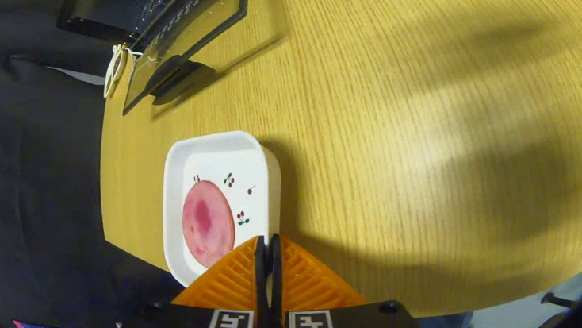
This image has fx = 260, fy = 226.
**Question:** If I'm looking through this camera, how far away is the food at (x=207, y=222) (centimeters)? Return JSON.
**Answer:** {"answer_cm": 19.9}

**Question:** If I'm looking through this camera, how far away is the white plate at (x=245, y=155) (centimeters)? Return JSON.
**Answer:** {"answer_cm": 18.2}

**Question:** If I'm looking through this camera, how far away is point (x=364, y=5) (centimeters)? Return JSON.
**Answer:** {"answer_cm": 13.8}

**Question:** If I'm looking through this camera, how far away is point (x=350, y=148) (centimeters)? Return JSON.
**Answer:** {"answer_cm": 14.7}

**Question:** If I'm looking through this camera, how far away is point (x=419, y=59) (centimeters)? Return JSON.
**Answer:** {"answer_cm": 11.8}

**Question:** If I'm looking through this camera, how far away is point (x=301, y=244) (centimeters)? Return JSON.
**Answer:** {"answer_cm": 16.9}

